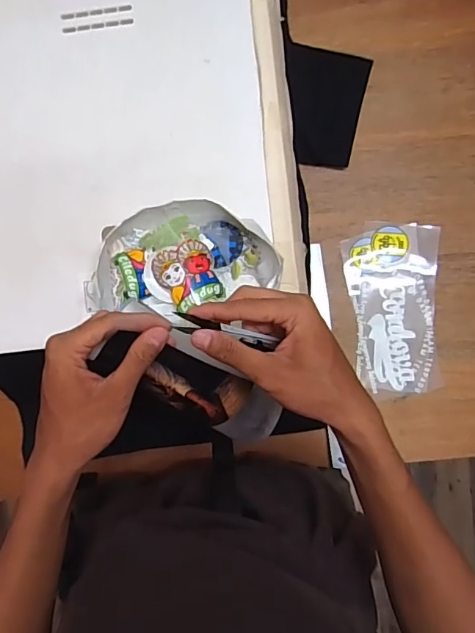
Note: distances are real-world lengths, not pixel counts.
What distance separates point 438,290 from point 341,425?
0.435 m

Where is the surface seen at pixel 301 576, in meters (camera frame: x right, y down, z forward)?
(0.049, 0.201, 0.364)

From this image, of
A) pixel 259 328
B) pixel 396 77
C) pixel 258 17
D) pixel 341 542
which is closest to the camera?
pixel 259 328

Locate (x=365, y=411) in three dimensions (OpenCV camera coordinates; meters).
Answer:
(0.097, 0.072, 0.360)

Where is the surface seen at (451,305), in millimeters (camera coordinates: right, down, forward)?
(316, -16, 709)

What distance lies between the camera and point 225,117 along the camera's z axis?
21.54 inches

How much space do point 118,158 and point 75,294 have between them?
168 mm

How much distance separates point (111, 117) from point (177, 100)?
79 millimetres

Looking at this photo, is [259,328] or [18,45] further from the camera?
[18,45]

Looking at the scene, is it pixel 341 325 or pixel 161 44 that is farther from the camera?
pixel 341 325

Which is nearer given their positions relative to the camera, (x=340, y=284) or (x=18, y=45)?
(x=18, y=45)

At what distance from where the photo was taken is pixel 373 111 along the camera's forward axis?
0.707 metres

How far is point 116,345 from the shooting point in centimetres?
39.6

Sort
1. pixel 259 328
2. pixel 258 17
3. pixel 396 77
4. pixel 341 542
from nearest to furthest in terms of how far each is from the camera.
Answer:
pixel 259 328 < pixel 341 542 < pixel 258 17 < pixel 396 77

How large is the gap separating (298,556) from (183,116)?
47.4 centimetres

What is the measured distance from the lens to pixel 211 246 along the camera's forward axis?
0.534m

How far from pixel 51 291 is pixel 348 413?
37.9 cm

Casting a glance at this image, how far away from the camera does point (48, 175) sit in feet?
1.825

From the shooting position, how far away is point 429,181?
0.707m

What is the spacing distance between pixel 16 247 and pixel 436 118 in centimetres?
60.9

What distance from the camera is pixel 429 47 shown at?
2.321 ft

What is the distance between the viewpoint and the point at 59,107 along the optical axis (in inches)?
21.84

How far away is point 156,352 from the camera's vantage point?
14.42 inches
